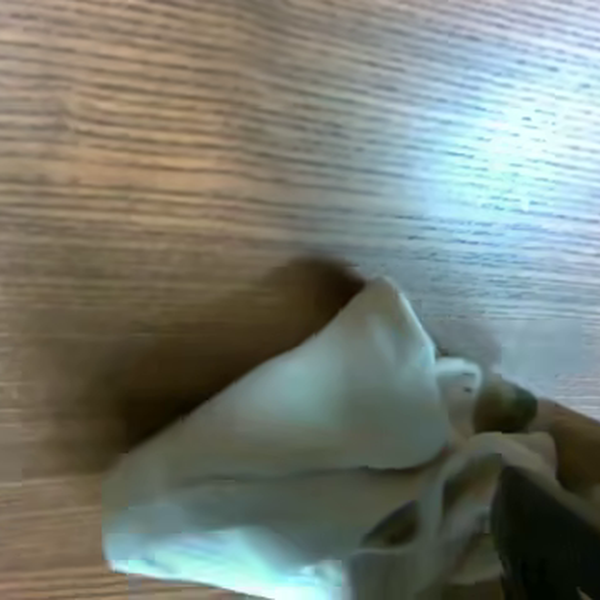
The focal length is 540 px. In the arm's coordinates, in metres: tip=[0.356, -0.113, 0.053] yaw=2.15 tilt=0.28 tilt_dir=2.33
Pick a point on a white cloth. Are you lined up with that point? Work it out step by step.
White cloth: at (252, 499)
Where the gripper would land: (169, 331)
Error right in the image ≈ 0.014 m
Error up in the image ≈ -0.033 m
Image right, in the arm's axes = (cos(yaw), sin(yaw)) = (cos(2.15), sin(2.15)) = (-0.547, 0.837)
Image up, in the arm's axes = (-sin(yaw), cos(yaw)) = (-0.837, -0.547)
Move = error right × image right + error up × image up = 0.014 × (-0.547, 0.837) + (-0.033) × (-0.837, -0.547) = (0.020, 0.030) m
New position = tip + move = (0.356, -0.113) + (0.020, 0.030) = (0.376, -0.083) m
Distance to move = √(0.020² + 0.030²) = 0.036 m
Lined up (within 0.02 m)? 0.036 ≥ 0.02, so no
